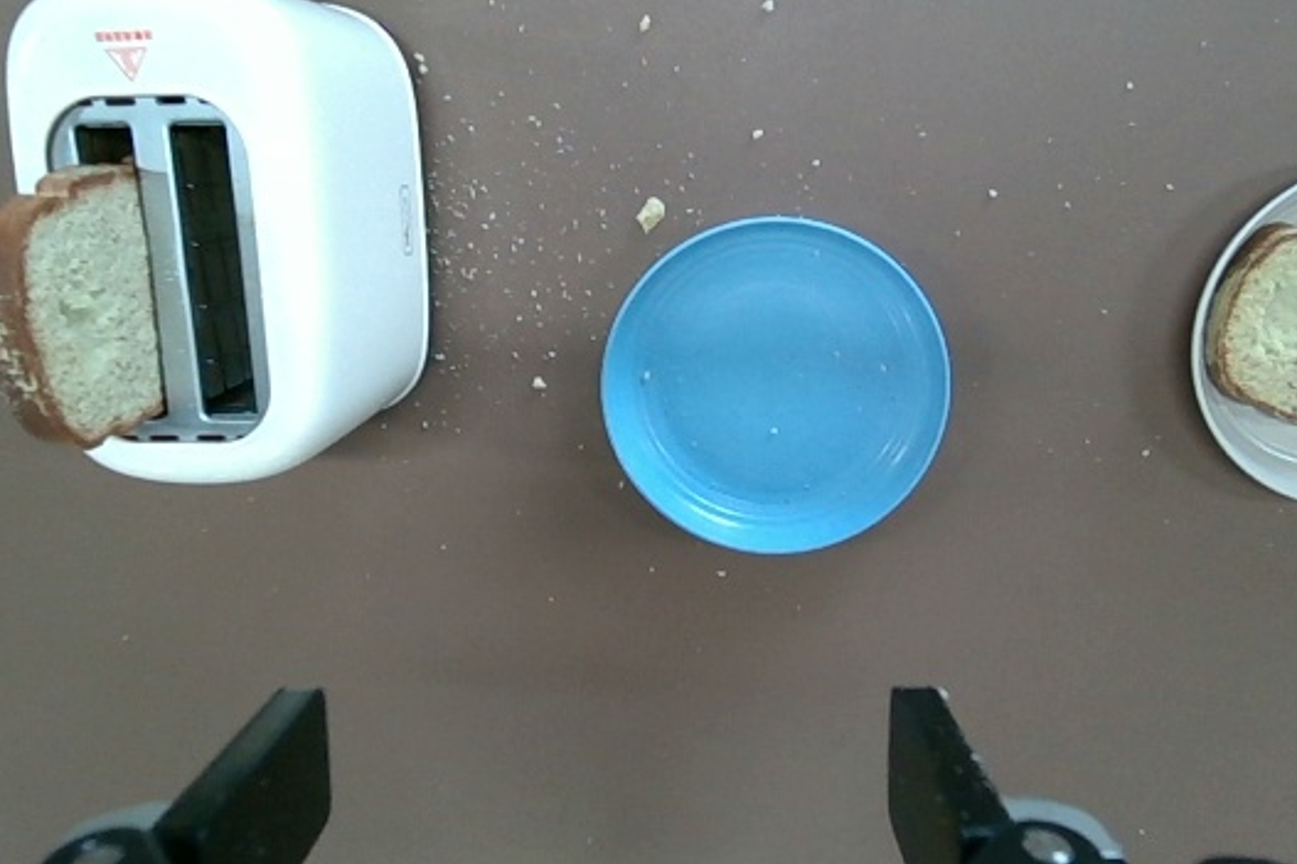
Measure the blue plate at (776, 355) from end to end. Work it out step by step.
Real span ≈ 19.8 cm
Edge pixels: (601, 385), (948, 385)
Span in pixels = 948 − 601 = 347 px
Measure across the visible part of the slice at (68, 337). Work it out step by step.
Real span ≈ 10.4 cm
Edge pixels: (51, 175), (80, 444)
Span in pixels = √((80 − 51)² + (444 − 175)²) = 271 px
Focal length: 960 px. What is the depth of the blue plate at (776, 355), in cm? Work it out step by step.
Depth = focal length × real span ÷ span in pixels = 960 × 19.8 ÷ 347 = 54.8 cm
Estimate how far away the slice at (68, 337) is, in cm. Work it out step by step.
Depth = focal length × real span ÷ span in pixels = 960 × 10.4 ÷ 271 = 36.8 cm
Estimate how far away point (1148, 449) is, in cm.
56.5
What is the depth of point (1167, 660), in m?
0.592
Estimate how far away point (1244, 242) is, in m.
0.528
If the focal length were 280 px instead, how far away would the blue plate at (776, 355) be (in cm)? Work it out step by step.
Depth = focal length × real span ÷ span in pixels = 280 × 19.8 ÷ 347 = 16.0 cm
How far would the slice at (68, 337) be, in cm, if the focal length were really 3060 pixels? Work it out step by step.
Depth = focal length × real span ÷ span in pixels = 3060 × 10.4 ÷ 271 = 117.4 cm
